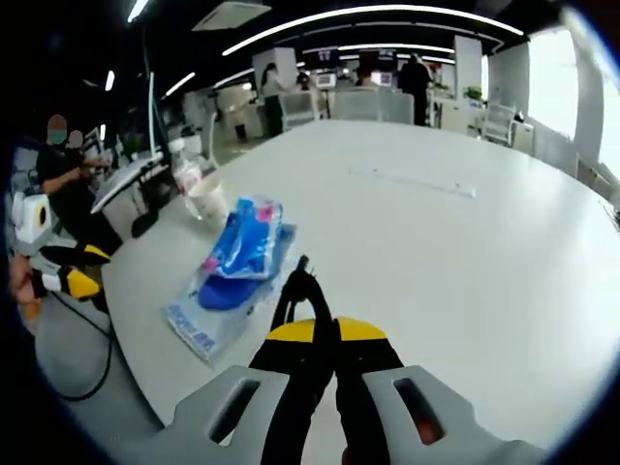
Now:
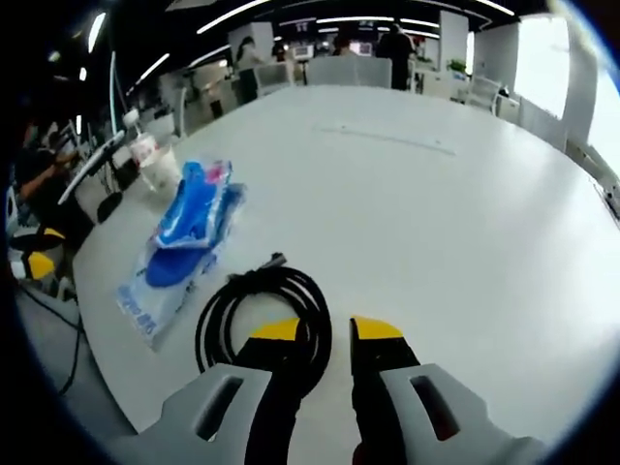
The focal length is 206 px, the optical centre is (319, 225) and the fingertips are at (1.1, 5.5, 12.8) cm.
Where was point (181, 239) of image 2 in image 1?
[241, 270]
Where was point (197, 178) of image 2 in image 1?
[249, 215]
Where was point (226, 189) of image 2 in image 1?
[280, 228]
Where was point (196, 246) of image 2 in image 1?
[255, 278]
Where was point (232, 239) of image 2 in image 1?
[285, 271]
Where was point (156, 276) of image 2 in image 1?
[210, 300]
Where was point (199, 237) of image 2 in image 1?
[257, 270]
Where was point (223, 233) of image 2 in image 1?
[279, 268]
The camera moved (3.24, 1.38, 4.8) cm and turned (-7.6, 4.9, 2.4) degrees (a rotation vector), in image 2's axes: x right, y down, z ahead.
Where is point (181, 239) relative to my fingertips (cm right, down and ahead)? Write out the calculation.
Same point in image 1: (241, 270)
Lens distortion: too large to triangulate
Estimated depth ≈ 18.0 cm
Right of the camera ≈ -14.4 cm
Down from the camera ≈ 1.4 cm
Offset = (right, down, depth) - fingertips = (-14.4, 1.4, 18.0) - (1.1, 5.5, 12.8) = (-15.5, -4.1, 5.2) cm
Between the fingers? no
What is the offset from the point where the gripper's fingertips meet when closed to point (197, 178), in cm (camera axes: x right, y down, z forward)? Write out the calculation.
Same point in image 1: (249, 215)
Lens distortion: too large to triangulate
Estimated depth ≈ 22.5 cm
Right of the camera ≈ -15.7 cm
Down from the camera ≈ -6.0 cm
Offset = (right, down, depth) - fingertips = (-15.7, -6.0, 22.5) - (1.1, 5.5, 12.8) = (-16.8, -11.5, 9.7) cm
Between the fingers? no
